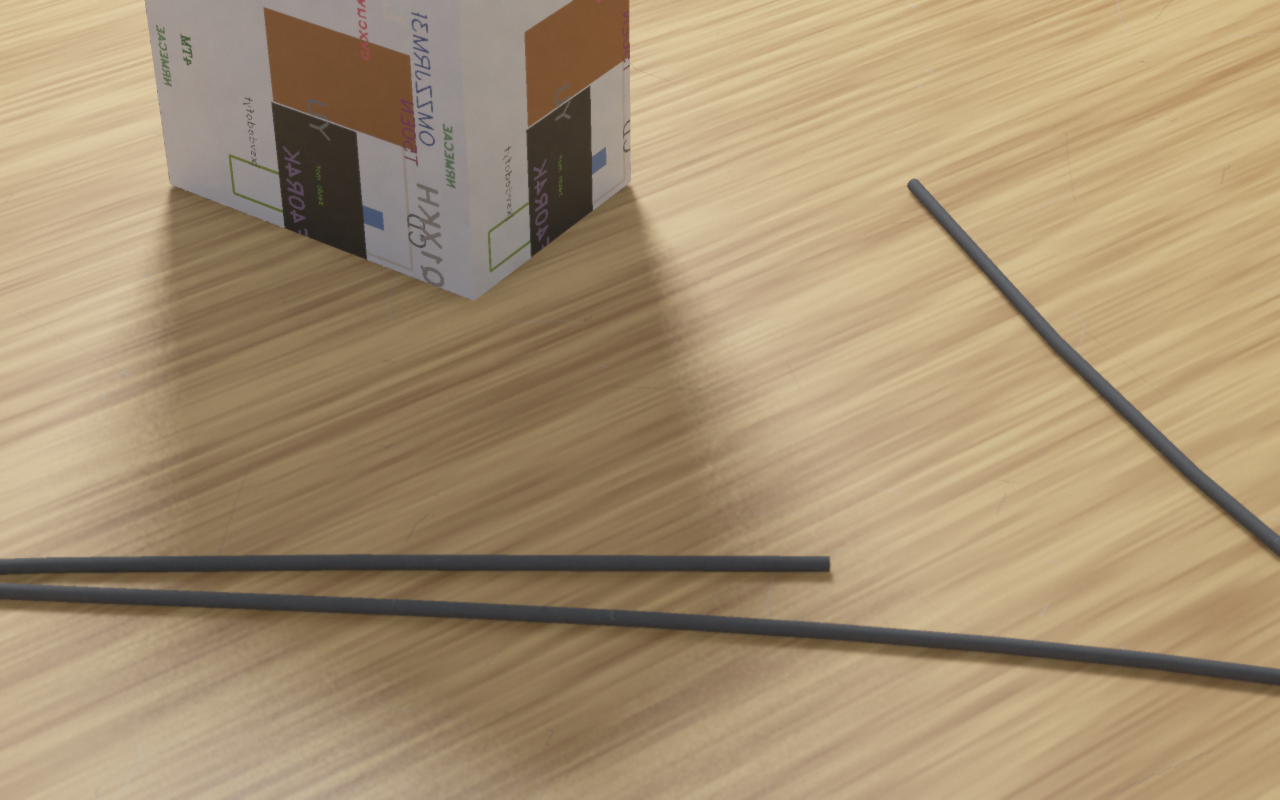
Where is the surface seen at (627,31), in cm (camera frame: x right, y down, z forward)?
(-0.3, -8.3, 54.8)

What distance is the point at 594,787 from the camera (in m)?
0.413

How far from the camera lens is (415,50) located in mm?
503

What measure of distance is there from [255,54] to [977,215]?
167 mm

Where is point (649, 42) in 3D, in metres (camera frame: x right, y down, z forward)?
(0.002, -0.092, 0.630)

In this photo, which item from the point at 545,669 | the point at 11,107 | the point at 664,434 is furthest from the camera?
the point at 11,107

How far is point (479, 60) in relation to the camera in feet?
1.649

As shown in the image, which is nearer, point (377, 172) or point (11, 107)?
point (377, 172)

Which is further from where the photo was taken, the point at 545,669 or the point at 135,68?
the point at 135,68

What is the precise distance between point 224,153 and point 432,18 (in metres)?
0.082

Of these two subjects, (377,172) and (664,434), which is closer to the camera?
(664,434)

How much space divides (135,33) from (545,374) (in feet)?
0.624

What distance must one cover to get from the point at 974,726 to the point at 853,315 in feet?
0.421

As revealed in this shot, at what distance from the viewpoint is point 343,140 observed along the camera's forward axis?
1.738 ft

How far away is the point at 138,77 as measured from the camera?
616 mm

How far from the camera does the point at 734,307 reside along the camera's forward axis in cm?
53.0

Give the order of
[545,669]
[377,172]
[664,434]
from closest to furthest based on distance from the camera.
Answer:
[545,669], [664,434], [377,172]

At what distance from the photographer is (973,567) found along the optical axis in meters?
0.459

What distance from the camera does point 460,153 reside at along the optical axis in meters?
0.511

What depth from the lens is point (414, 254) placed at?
53.5 centimetres

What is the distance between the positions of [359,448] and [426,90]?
77 millimetres

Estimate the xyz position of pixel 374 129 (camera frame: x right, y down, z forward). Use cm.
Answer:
(-5.7, -5.8, 52.2)

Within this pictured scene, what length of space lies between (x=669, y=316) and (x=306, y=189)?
8.7 centimetres
